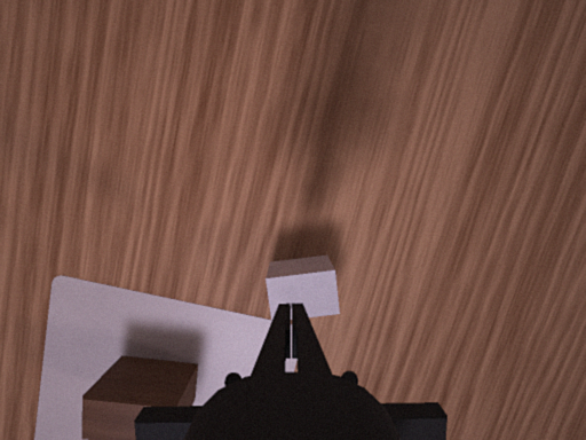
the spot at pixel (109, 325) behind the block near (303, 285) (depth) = 46 mm
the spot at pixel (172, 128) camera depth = 220 mm
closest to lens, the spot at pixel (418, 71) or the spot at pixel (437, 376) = the spot at pixel (418, 71)
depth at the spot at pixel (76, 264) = 236 mm
